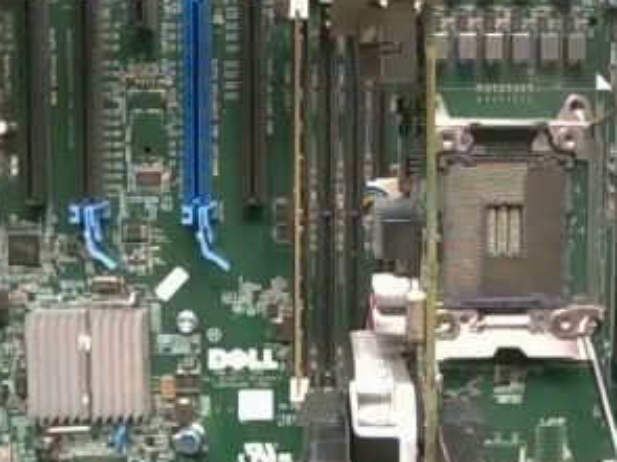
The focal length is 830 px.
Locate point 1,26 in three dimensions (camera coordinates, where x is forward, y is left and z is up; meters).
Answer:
(0.304, 0.114, 0.076)

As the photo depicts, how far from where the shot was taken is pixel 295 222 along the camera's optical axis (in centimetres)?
29.7

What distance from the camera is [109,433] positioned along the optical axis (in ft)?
1.058

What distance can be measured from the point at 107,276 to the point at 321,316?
0.082m

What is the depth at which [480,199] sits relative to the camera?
0.310 metres

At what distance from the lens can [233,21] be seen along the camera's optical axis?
11.90 inches

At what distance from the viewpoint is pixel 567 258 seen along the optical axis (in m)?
0.314

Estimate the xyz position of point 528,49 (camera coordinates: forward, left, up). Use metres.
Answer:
(0.301, -0.082, 0.068)

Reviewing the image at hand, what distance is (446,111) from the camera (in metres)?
0.308

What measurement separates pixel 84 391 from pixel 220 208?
0.085 m

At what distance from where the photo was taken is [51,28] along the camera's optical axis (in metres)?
0.305

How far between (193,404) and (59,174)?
10.1cm

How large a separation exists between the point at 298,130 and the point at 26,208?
10.6 centimetres

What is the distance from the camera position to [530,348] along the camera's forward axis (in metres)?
0.308

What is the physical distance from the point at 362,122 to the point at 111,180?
0.097m

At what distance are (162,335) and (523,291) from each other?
13.9 centimetres

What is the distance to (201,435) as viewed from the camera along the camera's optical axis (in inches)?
12.68

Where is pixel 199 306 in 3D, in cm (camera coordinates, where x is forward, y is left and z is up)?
(31.7, 4.1, -2.8)
